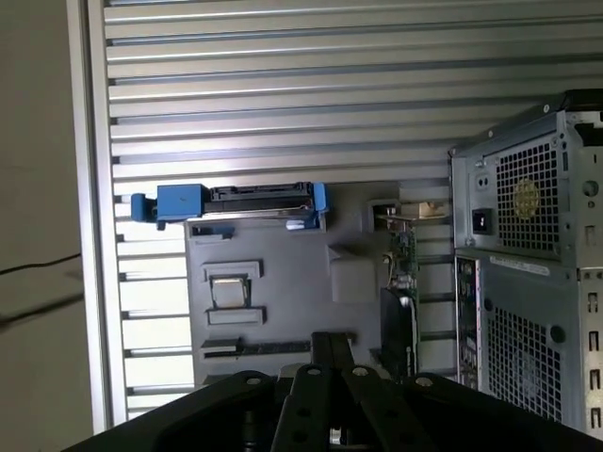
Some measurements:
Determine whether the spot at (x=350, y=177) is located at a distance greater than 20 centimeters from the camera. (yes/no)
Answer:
Yes
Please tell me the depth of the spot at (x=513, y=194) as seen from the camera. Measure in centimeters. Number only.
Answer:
28.8
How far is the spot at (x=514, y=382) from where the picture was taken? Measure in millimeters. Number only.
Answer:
273
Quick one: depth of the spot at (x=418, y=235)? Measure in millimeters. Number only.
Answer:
377
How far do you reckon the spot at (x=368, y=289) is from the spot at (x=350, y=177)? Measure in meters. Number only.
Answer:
0.167
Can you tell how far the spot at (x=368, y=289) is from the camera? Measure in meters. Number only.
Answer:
0.235
